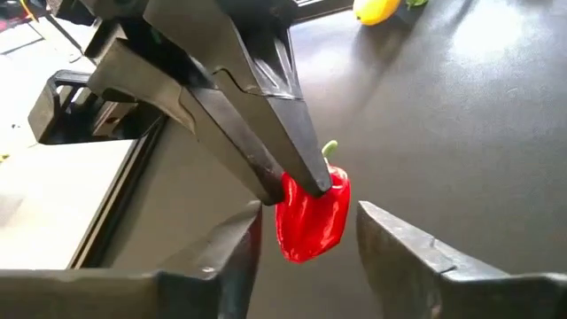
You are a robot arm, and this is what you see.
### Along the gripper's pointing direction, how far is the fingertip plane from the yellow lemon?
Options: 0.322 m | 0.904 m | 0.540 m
0.322 m

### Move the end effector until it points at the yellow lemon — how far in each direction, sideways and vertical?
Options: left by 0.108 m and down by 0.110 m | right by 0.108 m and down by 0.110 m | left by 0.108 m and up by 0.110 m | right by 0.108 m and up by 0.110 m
right by 0.108 m and up by 0.110 m

